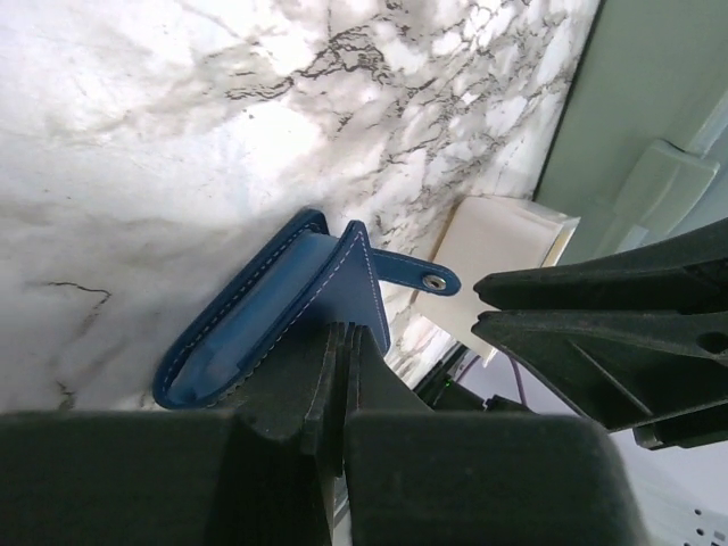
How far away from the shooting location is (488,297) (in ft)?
0.659

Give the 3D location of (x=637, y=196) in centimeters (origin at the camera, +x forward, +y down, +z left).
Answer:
(41.6, -7.8, -25.4)

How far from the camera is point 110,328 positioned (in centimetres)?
10.2

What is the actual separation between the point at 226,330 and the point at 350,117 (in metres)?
0.076

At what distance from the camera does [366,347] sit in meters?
0.117

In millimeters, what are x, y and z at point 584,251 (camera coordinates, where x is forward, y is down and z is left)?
(523, -31, -255)

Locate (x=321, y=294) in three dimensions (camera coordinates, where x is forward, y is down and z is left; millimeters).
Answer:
(134, 5, 14)

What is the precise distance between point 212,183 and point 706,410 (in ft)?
0.684

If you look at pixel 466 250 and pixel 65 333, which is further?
pixel 466 250

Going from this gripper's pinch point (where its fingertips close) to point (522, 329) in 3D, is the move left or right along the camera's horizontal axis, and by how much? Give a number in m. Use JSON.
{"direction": "right", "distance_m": 0.069}

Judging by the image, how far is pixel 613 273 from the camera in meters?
0.180

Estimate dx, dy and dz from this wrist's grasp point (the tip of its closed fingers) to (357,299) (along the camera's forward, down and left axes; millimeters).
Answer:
(9, -11, -3)

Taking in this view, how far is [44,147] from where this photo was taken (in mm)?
73

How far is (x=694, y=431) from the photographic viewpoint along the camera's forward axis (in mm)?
183

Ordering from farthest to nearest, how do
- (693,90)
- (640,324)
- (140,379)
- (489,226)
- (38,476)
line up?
(693,90)
(489,226)
(640,324)
(140,379)
(38,476)

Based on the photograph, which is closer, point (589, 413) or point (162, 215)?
point (162, 215)

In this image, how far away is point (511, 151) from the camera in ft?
1.109

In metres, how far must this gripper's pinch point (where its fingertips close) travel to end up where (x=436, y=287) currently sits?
0.048

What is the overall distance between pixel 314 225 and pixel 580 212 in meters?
0.427

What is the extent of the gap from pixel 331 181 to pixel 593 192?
0.401 meters

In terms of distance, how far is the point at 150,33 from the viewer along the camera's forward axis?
0.256 ft

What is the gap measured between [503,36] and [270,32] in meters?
0.157

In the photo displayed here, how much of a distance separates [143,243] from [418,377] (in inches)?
15.99

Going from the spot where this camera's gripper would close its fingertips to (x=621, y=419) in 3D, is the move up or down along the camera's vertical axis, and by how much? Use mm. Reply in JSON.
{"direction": "down", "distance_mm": 42}

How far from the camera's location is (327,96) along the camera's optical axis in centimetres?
12.7

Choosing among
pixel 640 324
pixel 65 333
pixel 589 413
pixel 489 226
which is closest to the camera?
pixel 65 333

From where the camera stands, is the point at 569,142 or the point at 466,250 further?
the point at 569,142
